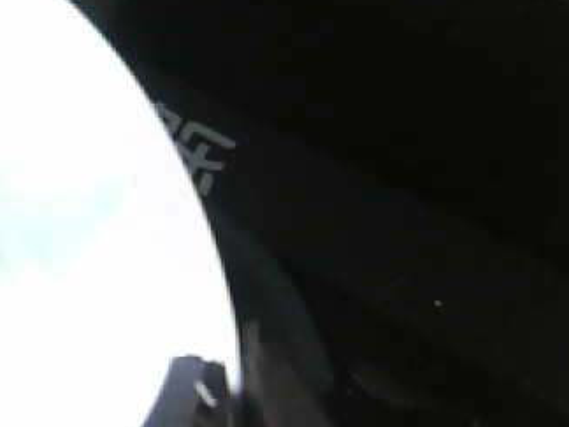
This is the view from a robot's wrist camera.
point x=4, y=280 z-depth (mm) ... 131
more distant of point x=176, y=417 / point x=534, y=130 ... point x=534, y=130
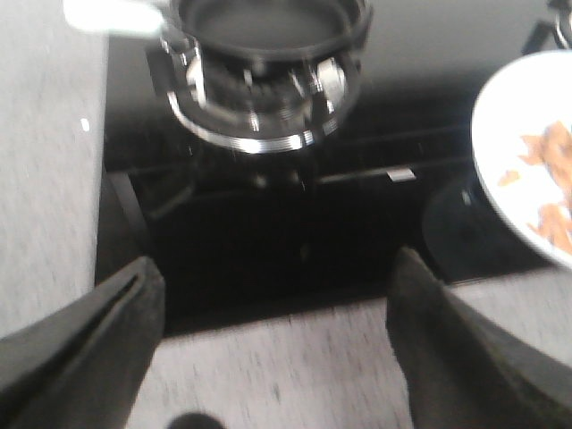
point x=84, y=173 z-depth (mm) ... 364
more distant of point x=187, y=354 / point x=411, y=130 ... point x=411, y=130
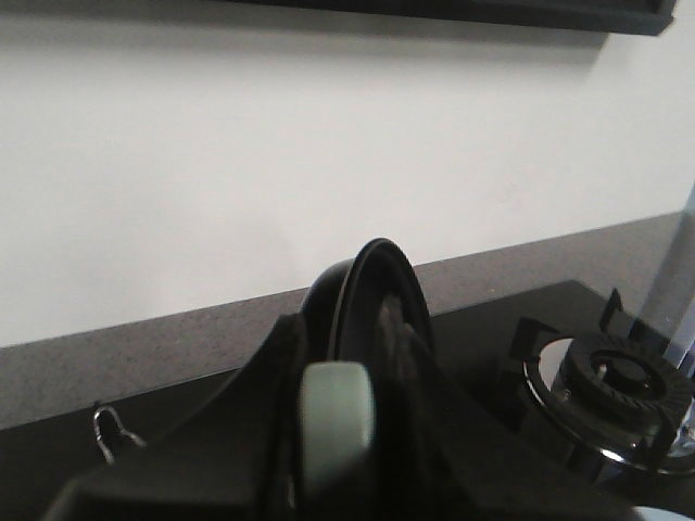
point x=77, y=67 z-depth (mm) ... 407
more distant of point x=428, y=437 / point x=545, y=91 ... point x=545, y=91
